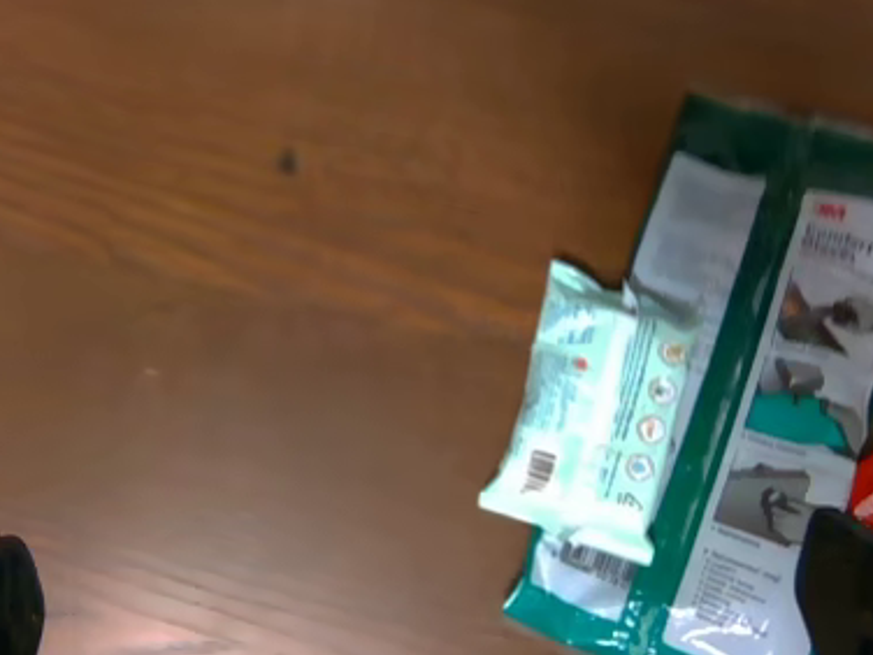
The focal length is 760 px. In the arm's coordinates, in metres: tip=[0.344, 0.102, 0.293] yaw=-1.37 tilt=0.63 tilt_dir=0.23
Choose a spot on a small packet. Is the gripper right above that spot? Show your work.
Small packet: at (579, 479)
Where the gripper would land: (416, 497)
Offset right in the picture ~ 0.078 m
Offset up in the picture ~ 0.010 m
Picture right, in the arm's axes = (cos(yaw), sin(yaw)) = (cos(-1.37), sin(-1.37)) = (0.199, -0.980)
Picture up, in the arm's axes = (-sin(yaw), cos(yaw)) = (0.980, 0.199)
Move = offset right * picture right + offset up * picture up = 0.078 * (0.199, -0.980) + 0.010 * (0.980, 0.199) = (0.025, -0.074) m
Target = tip + move = (0.344, 0.102) + (0.025, -0.074) = (0.369, 0.028) m
Distance to move = sqrt(0.025**2 + (-0.074)**2) = 0.078 m
Lined up (within 0.02 m)? 0.078 >= 0.02, so no
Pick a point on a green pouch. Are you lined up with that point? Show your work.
Green pouch: at (795, 219)
Where the gripper would land: (416, 497)
Offset right in the picture ~ 0.195 m
Offset up in the picture ~ 0.140 m
Picture right, in the arm's axes = (cos(yaw), sin(yaw)) = (cos(-1.37), sin(-1.37)) = (0.199, -0.980)
Picture up, in the arm's axes = (-sin(yaw), cos(yaw)) = (0.980, 0.199)
Move = offset right * picture right + offset up * picture up = 0.195 * (0.199, -0.980) + 0.140 * (0.980, 0.199) = (0.176, -0.163) m
Target = tip + move = (0.344, 0.102) + (0.176, -0.163) = (0.520, -0.061) m
Distance to move = sqrt(0.176**2 + (-0.163)**2) = 0.240 m
Lined up (within 0.02 m)? 0.240 >= 0.02, so no
